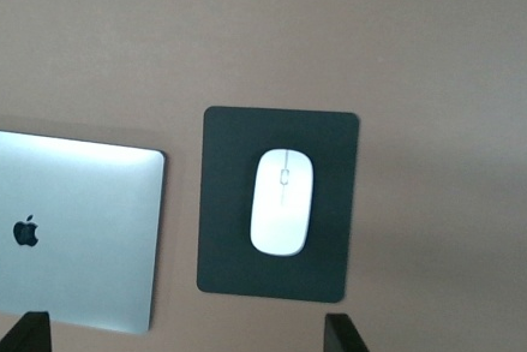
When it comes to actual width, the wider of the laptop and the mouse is the laptop.
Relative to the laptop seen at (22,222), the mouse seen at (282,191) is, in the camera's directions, 29.2 centimetres right, 3.8 centimetres up and 3.7 centimetres back.
